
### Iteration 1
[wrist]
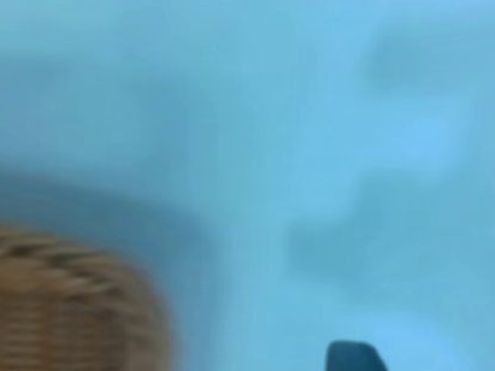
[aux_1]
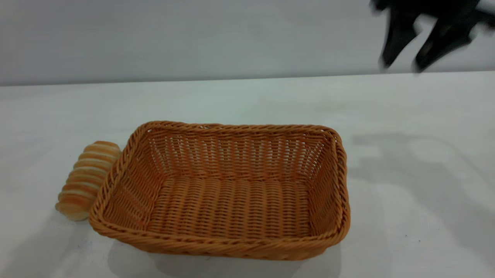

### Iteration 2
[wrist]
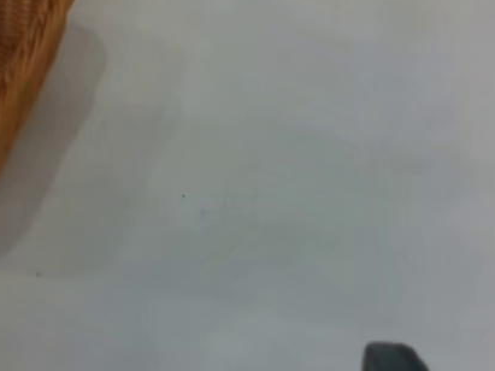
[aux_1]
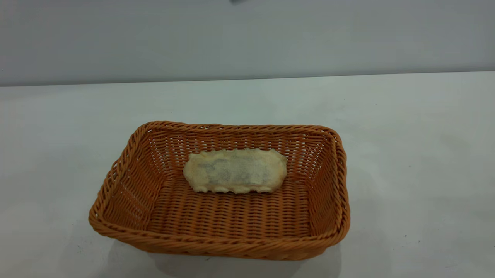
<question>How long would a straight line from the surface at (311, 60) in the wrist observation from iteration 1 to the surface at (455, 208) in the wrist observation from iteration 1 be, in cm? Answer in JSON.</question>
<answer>{"answer_cm": 8.5}</answer>
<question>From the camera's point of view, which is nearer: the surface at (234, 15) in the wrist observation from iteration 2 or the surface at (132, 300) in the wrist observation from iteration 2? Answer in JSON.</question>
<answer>{"answer": "surface at (132, 300) in the wrist observation from iteration 2"}</answer>
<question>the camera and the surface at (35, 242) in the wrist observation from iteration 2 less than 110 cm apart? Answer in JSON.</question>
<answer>{"answer": true}</answer>
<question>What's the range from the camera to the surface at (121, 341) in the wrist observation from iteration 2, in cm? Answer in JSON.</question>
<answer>{"answer_cm": 42.1}</answer>
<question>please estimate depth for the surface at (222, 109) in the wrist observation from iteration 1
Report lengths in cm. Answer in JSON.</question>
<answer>{"answer_cm": 31.7}</answer>
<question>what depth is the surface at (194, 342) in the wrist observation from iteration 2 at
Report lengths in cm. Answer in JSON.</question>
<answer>{"answer_cm": 42.4}</answer>
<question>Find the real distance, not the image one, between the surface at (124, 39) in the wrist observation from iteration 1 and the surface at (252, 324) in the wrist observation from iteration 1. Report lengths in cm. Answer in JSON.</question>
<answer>{"answer_cm": 13.8}</answer>
